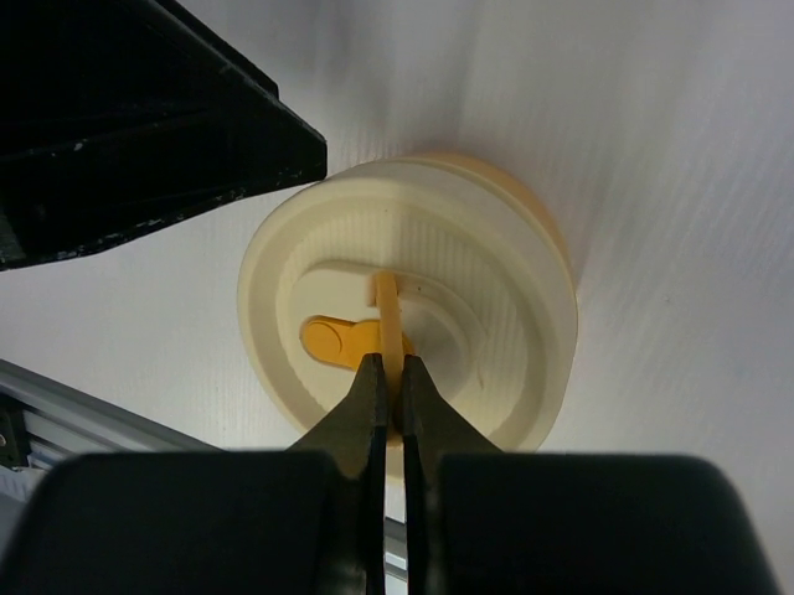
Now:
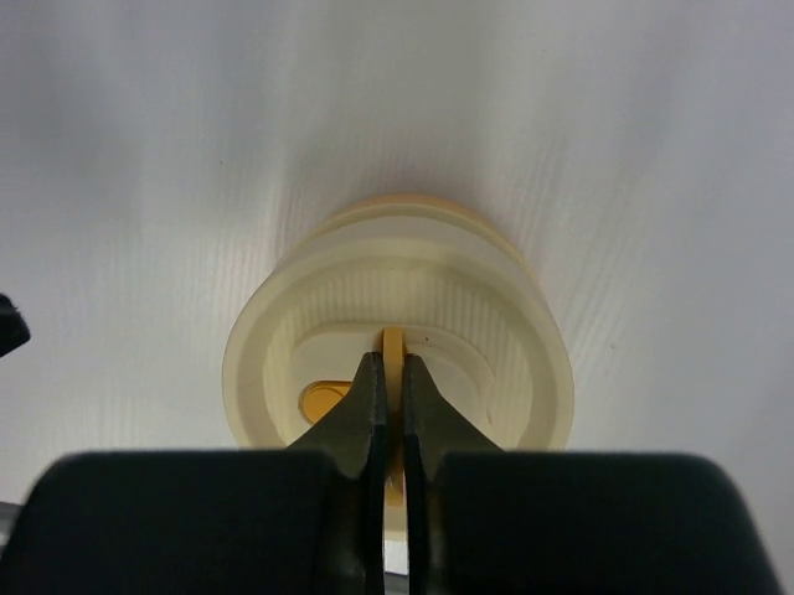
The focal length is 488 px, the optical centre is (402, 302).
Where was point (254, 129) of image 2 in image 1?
[275, 42]
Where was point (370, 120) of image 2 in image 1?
[383, 24]
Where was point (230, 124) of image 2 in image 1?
[253, 38]
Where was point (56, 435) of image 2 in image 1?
[128, 340]
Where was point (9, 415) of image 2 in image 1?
[96, 318]
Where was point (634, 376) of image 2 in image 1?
[695, 339]
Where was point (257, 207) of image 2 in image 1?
hidden
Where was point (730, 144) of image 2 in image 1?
out of view
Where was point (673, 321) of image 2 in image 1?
[752, 272]
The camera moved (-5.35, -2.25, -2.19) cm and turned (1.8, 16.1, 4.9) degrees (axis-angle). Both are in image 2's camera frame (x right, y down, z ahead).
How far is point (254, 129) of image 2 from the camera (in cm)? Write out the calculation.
Same point in image 1: (275, 42)
Lens distortion: small
Corrected for the turn = (275, 42) rotated by (-1.8, -16.1, -4.9) degrees = (91, 48)
Disparity in x = 91 − 254 = -163 px
Pixels from centre = 91 − 402 = -311 px
Depth = (focal length × move right − pixels from centre × move ahead) / disparity = (488 × (-5.35) − (-311) × (-2.19)) / (-163) = (-2610.8 − 681.09) / (-163) = -3291.89 / (-163) = 20.2 cm
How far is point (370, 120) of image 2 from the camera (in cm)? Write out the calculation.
Same point in image 1: (383, 24)
Lens distortion: small
Corrected for the turn = (383, 24) rotated by (-1.8, -16.1, -4.9) degrees = (217, 37)
Disparity in x = 217 − 370 = -153 px
Pixels from centre = 217 − 402 = -185 px
Depth = (focal length × move right − pixels from centre × move ahead) / disparity = (488 × (-5.35) − (-185) × (-2.19)) / (-153) = (-2610.8 − 405.15) / (-153) = -3015.95 / (-153) = 19.7 cm
